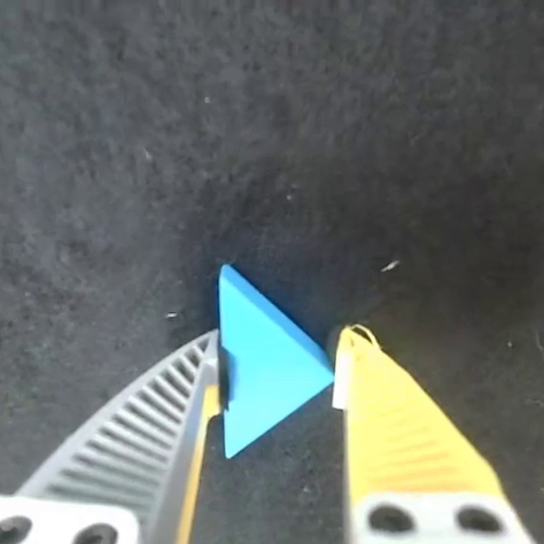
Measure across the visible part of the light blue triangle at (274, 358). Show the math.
True size ≈ 2.1 cm
Endpoints: (225, 361), (327, 356)
Size in the image = √((327 − 225)² + (361 − 356)²) = 102 px
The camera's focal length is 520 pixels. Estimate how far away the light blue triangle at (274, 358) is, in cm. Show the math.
Depth = focal length × true size / size in the image = 520 × 2.1 / 102 = 10.7 cm
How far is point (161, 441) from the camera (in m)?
0.09
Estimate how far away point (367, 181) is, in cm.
9.5
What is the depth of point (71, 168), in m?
0.09
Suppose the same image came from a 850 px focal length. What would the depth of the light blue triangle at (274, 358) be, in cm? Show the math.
Depth = focal length × true size / size in the image = 850 × 2.1 / 102 = 17.5 cm
